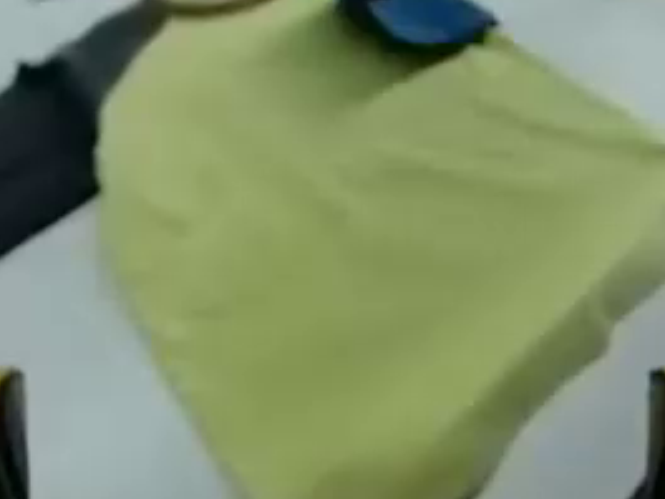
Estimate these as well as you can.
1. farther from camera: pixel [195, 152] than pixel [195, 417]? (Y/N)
Y
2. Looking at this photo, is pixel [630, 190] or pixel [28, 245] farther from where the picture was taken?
Pixel [630, 190] is the farther one.
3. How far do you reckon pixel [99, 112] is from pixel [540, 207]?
Around 268 millimeters.
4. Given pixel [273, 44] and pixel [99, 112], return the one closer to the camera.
Going with pixel [99, 112].
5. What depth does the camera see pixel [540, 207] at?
285 millimeters or so.
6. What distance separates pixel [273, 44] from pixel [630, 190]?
Best guess: 269 millimeters.
